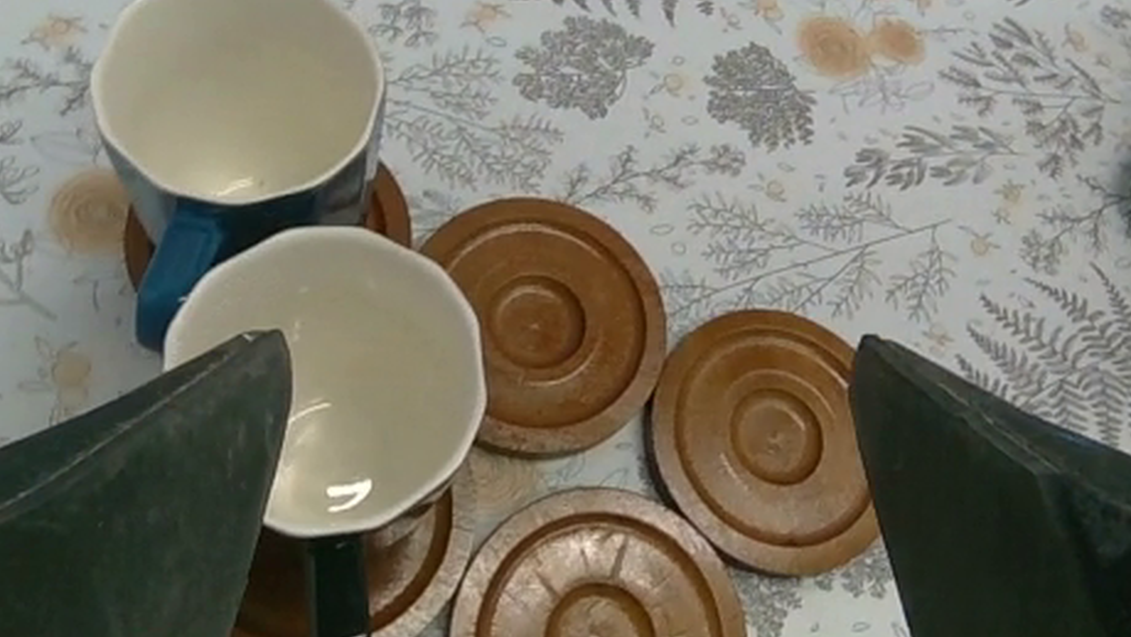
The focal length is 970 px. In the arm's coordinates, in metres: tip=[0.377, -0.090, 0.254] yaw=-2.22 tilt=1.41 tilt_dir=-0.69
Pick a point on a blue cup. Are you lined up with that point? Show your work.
Blue cup: pixel (237, 84)
Where the gripper would land if it went straight down: (428, 600)
Gap right in the image ≈ -0.082 m
Gap up in the image ≈ 0.138 m
Image right, in the arm's axes = (cos(yaw), sin(yaw)) = (cos(-2.22), sin(-2.22)) = (-0.605, -0.797)
Image up, in the arm's axes = (-sin(yaw), cos(yaw)) = (0.797, -0.605)
Move = gap right × image right + gap up × image up = -0.082 × (-0.605, -0.797) + 0.138 × (0.797, -0.605) = (0.160, -0.018) m
New position = tip + move = (0.377, -0.090) + (0.160, -0.018) = (0.537, -0.108) m
Length of the move = √(0.160² + (-0.018)²) = 0.161 m
Lined up (within 0.02 m)? 0.161 ≥ 0.02, so no
